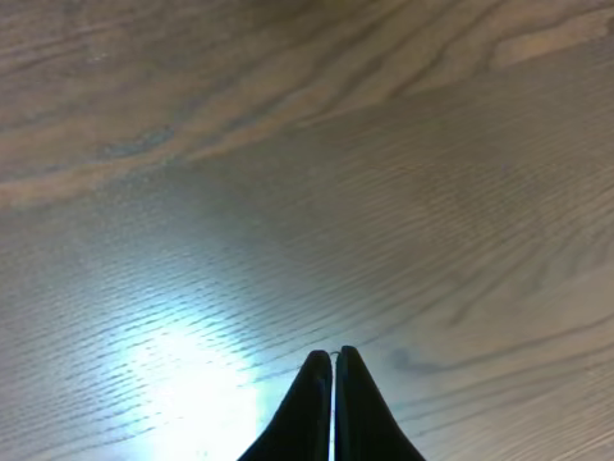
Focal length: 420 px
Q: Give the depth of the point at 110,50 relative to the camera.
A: Approx. 250 mm.
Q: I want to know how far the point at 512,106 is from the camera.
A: Approx. 294 mm.
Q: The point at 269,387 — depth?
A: Approx. 307 mm.
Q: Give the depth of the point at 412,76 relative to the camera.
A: Approx. 279 mm.
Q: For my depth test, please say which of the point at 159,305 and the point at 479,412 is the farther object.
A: The point at 479,412.
